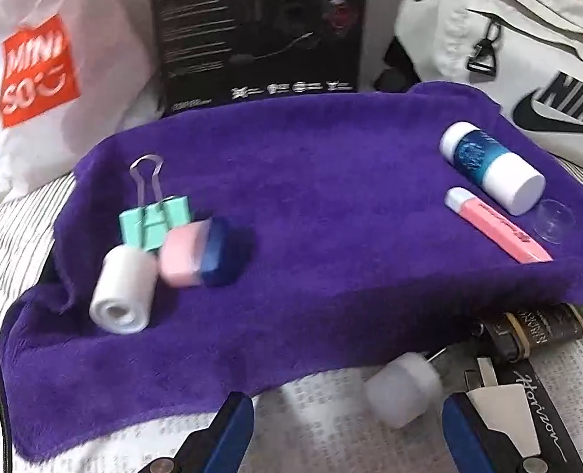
the black Horizon case at pixel (533, 408) distance from viewpoint: 3.8in
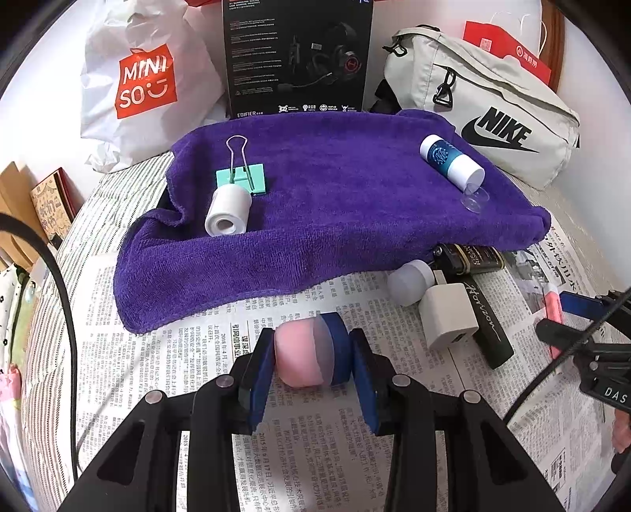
the pink capsule at pixel (312, 353) distance from viewpoint: 4.0in
